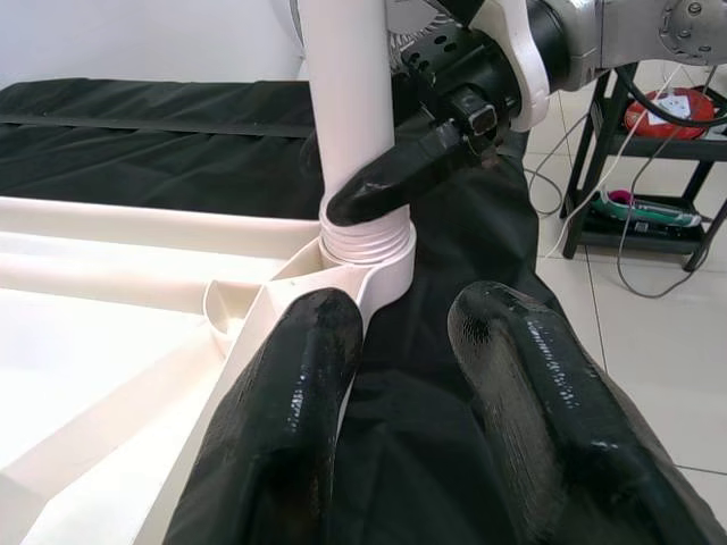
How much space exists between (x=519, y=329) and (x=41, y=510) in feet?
0.684

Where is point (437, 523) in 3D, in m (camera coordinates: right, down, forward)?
(0.029, 0.105, 0.192)

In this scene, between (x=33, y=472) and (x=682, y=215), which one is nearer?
(x=33, y=472)

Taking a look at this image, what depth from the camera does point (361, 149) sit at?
0.222 meters

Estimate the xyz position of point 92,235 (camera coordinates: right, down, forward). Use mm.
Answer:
(-182, -24, 305)

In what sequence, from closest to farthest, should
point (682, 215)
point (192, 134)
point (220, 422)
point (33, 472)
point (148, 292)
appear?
point (220, 422) → point (33, 472) → point (148, 292) → point (192, 134) → point (682, 215)

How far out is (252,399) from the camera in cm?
6.3

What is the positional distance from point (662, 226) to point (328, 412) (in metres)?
1.227

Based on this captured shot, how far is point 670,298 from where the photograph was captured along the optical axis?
101.8 cm

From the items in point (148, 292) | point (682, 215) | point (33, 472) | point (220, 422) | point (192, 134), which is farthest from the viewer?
point (682, 215)

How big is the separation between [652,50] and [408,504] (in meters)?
0.232

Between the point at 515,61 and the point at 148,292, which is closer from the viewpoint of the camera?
the point at 515,61

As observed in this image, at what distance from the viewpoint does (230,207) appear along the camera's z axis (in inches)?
13.41

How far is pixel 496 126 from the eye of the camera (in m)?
0.215

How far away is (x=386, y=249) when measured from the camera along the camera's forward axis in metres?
0.253

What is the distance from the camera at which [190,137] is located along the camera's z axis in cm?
43.0

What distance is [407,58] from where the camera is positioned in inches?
9.12

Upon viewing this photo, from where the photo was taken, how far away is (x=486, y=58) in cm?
20.8

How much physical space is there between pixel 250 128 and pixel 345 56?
24.8cm

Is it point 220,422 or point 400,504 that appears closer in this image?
point 220,422

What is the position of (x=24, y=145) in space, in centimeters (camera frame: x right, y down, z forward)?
(-34.8, -12.8, 46.8)

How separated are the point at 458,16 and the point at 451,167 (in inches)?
2.64

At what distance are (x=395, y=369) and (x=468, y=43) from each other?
0.164 meters
